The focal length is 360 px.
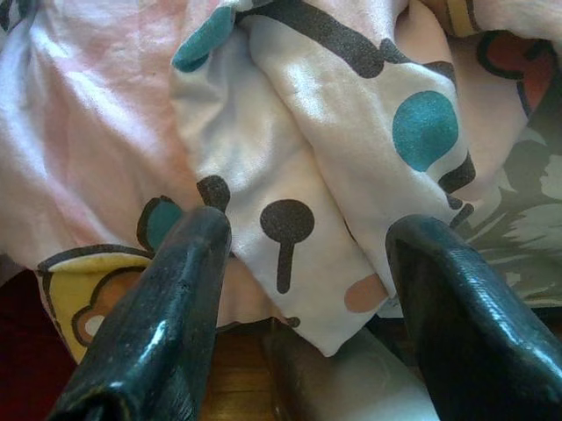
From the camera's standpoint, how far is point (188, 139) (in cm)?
11.9

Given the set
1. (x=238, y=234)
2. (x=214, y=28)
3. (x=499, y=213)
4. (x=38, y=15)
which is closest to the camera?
(x=214, y=28)

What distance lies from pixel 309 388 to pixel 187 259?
5.32 inches

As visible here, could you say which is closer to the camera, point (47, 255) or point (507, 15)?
point (507, 15)

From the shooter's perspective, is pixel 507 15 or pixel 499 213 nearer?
pixel 507 15

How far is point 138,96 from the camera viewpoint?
0.143 meters

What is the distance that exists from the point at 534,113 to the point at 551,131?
0.016 m

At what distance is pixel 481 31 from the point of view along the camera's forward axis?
121 mm

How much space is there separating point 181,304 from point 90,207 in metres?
0.107

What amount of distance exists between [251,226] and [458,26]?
10.6 cm

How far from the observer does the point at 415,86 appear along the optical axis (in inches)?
4.51

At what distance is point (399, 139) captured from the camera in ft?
0.383

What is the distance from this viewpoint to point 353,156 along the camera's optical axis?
0.390 feet

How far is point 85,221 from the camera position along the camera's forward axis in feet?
0.478

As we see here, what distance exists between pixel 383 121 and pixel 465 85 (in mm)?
45

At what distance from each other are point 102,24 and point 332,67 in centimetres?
11.1

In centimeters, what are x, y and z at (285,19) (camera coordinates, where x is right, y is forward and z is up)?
(0.2, 12.3, 6.7)

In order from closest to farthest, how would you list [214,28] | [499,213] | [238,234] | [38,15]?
1. [214,28]
2. [238,234]
3. [38,15]
4. [499,213]

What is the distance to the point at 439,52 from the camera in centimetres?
12.3

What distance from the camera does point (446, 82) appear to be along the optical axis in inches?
4.57

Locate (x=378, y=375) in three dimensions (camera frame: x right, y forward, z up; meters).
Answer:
(0.048, 0.173, -0.082)

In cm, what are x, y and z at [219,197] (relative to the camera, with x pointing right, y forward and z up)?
(-2.1, 12.3, 0.4)

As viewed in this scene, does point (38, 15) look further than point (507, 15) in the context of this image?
Yes
